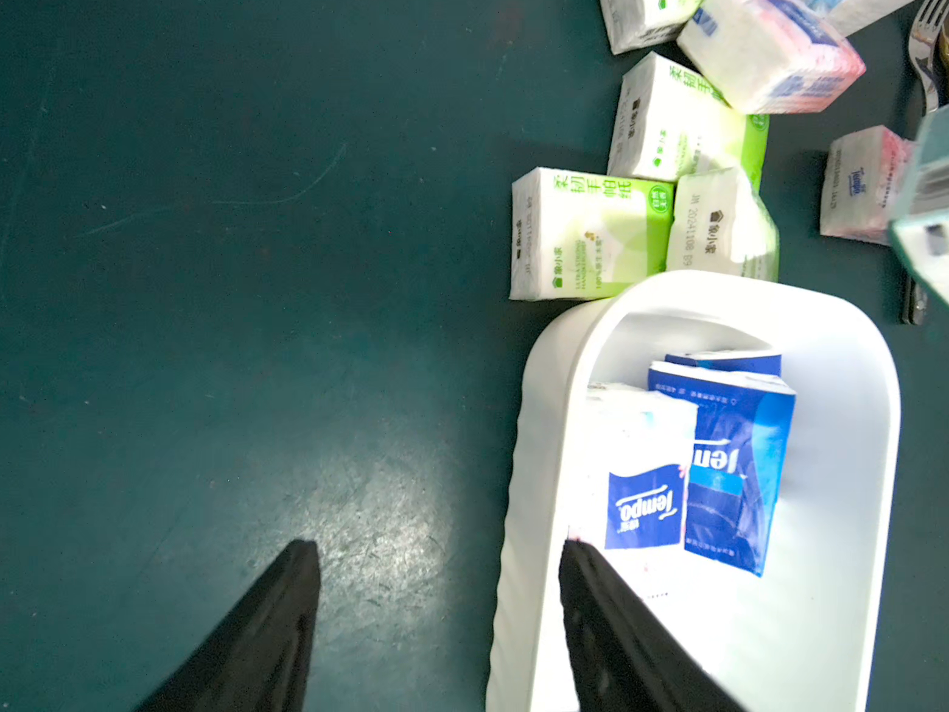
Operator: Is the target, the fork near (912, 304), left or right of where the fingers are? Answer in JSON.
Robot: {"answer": "right"}
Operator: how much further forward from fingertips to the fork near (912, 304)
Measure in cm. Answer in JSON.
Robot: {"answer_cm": 17.7}
